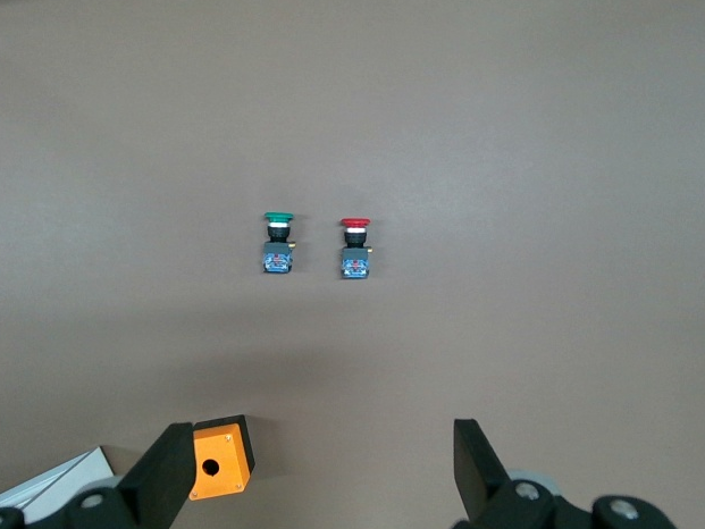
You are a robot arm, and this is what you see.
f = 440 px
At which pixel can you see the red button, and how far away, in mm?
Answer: (355,249), 567 mm
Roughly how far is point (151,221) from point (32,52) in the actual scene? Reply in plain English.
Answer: Looks like 274 mm.
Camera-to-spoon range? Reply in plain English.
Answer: I can't spot any spoon.
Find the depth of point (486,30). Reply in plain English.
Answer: I'd say 572 mm.
